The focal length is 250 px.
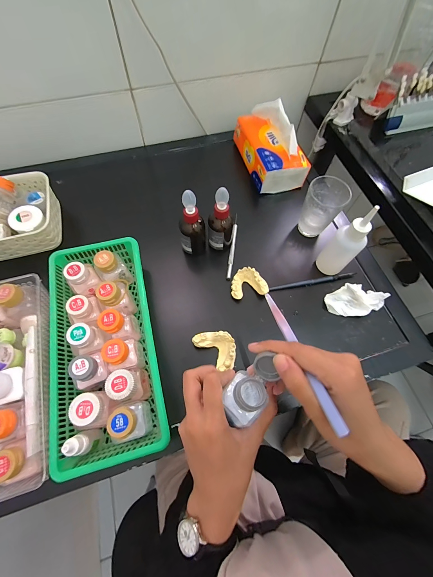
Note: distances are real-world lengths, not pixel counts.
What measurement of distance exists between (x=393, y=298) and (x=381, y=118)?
0.384 m

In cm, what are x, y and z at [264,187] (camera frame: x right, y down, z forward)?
(9.7, -20.3, 50.2)

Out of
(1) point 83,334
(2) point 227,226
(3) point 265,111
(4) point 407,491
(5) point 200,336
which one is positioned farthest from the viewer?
(3) point 265,111

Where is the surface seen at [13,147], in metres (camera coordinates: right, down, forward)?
(-0.506, -0.351, 0.623)

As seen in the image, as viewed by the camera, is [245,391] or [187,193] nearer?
[245,391]

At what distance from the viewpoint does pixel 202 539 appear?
0.233 meters

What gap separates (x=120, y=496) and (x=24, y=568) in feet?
1.285

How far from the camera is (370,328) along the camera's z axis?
415 mm

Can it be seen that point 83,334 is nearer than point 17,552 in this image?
Yes

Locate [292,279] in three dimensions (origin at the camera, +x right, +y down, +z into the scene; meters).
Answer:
(0.154, -0.018, 0.509)

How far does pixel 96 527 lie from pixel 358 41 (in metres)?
1.423

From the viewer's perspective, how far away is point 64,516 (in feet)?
2.137

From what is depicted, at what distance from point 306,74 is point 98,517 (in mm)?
1386

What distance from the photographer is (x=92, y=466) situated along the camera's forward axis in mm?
279

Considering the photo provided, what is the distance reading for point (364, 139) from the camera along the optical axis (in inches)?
20.45

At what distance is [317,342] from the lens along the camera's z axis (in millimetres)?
406

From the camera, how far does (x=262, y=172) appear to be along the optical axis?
1.585 feet

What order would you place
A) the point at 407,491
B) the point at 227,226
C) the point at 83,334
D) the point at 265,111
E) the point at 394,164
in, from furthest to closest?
the point at 394,164
the point at 265,111
the point at 227,226
the point at 83,334
the point at 407,491

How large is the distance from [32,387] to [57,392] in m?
0.028

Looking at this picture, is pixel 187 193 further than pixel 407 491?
Yes

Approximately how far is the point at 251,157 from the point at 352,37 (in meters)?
0.276

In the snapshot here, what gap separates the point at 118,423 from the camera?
0.919ft

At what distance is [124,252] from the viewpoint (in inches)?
16.67
